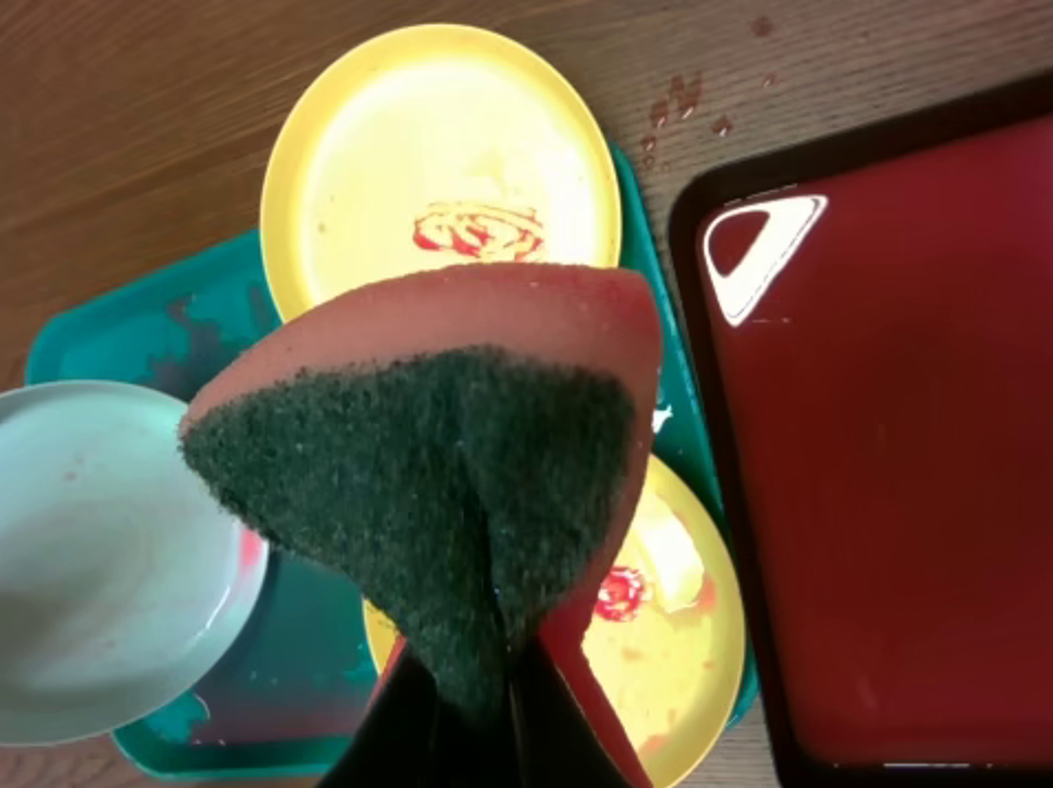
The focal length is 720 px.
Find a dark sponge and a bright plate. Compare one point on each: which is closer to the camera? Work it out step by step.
Dark sponge: at (422, 471), depth ≈ 7.7 cm
Bright plate: at (442, 168), depth ≈ 35.0 cm
Comparison: 7.7 < 35.0
Answer: dark sponge
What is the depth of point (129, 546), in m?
0.376
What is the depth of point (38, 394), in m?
0.335
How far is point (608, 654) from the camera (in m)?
0.336
